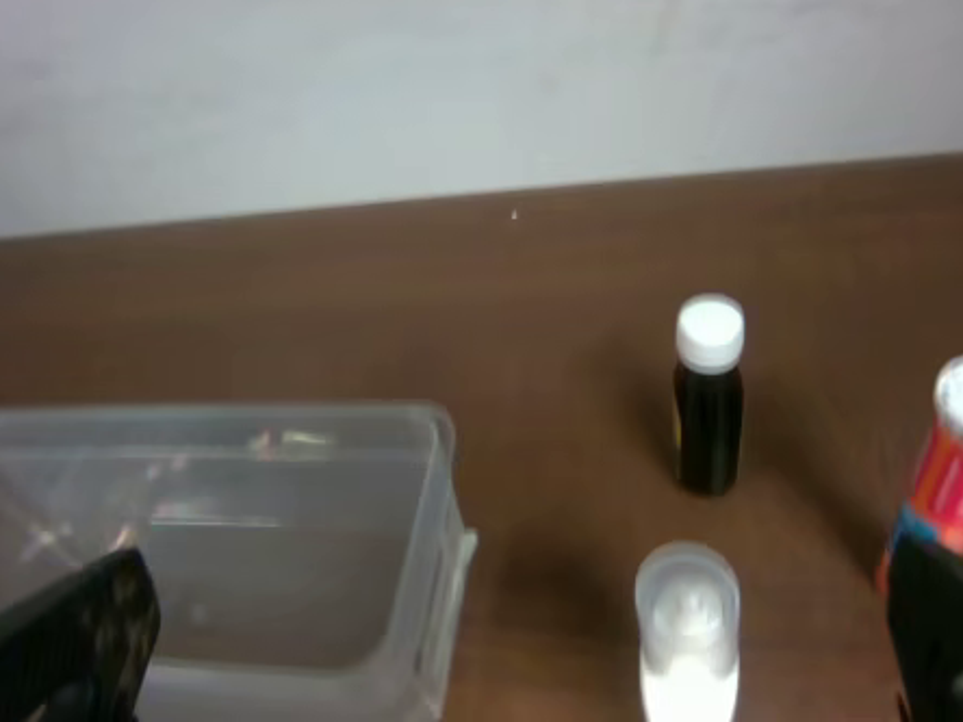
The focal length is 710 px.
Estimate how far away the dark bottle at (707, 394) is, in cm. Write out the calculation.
True size: about 3.2 cm
Edge pixels: (675, 394), (742, 394)
Apparent size = 742 - 675 = 67 px
Depth = focal length * true size / apparent size = 710 * 3.2 / 67 = 33.9 cm
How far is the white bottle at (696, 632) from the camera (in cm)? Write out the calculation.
True size: about 2.7 cm
Edge pixels: (640, 632), (736, 632)
Apparent size = 736 - 640 = 96 px
Depth = focal length * true size / apparent size = 710 * 2.7 / 96 = 20.0 cm
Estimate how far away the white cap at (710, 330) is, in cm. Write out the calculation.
True size: about 3.7 cm
Edge pixels: (710, 295), (710, 374)
Apparent size = 374 - 295 = 79 px
Depth = focal length * true size / apparent size = 710 * 3.7 / 79 = 33.3 cm
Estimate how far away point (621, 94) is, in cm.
59.2
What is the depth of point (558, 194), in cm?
63.9
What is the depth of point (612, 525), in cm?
38.1
